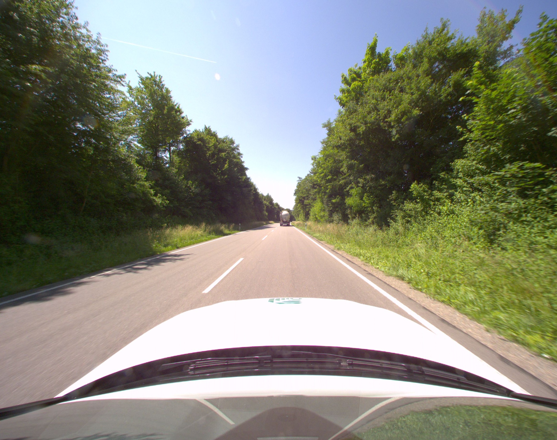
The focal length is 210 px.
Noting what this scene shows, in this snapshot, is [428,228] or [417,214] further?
[417,214]

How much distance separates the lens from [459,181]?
9.19m

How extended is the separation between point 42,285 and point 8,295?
2.24 ft

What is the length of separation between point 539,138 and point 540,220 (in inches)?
114

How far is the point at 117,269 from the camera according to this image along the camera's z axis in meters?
6.79

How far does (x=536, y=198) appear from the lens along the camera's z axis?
20.0 ft

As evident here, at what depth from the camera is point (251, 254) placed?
9108mm

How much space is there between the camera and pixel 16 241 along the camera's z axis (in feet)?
27.8

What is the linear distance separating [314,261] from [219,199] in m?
32.3

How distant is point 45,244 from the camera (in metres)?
9.18

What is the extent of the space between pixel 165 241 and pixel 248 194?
33.1 meters

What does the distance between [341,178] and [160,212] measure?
19.3 metres

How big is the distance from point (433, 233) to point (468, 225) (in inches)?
41.8

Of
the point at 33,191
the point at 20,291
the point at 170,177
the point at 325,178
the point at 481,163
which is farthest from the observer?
the point at 325,178

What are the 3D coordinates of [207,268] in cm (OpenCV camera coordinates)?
(-245, 158, 677)

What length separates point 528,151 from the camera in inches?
278

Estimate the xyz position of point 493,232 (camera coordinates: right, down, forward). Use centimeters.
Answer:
(622, 40, 615)

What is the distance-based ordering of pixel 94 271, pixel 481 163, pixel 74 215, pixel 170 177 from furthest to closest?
pixel 170 177
pixel 74 215
pixel 481 163
pixel 94 271

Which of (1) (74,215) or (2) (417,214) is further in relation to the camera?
(1) (74,215)

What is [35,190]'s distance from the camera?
9441mm

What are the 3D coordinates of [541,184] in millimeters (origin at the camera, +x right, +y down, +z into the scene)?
(7899, -1040, 6348)

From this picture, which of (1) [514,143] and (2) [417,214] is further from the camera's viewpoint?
(2) [417,214]

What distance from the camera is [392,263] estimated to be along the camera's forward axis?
22.1ft
